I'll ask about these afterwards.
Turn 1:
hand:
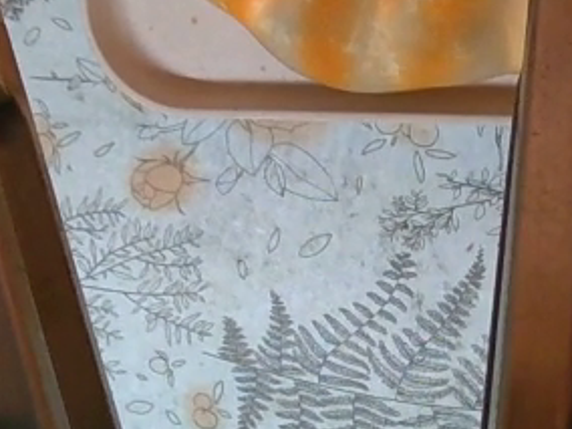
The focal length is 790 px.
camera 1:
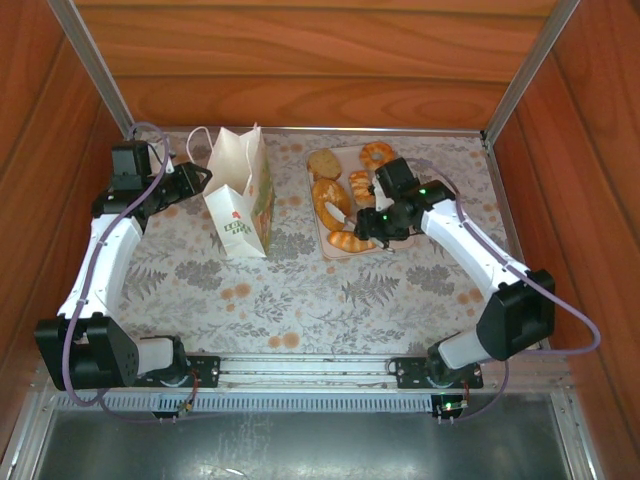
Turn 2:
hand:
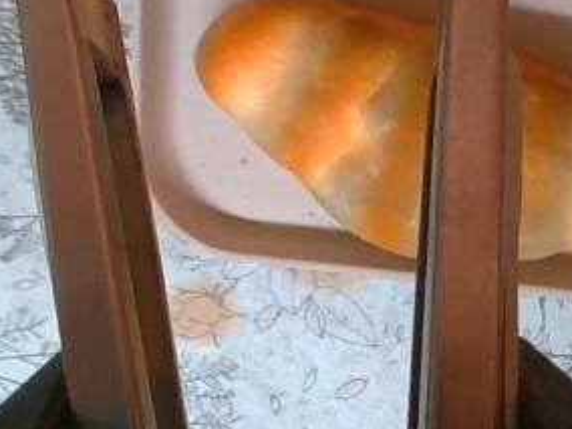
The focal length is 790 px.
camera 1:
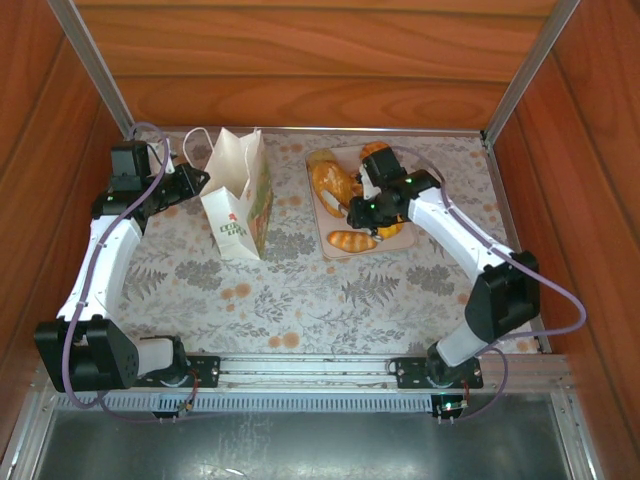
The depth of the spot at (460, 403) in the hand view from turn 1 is 25 cm.
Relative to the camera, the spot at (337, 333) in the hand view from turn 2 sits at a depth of 25 cm.
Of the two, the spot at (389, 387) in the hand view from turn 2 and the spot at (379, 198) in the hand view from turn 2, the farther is the spot at (389, 387) in the hand view from turn 2.
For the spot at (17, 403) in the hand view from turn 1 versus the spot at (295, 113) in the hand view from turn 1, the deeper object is the spot at (295, 113) in the hand view from turn 1.
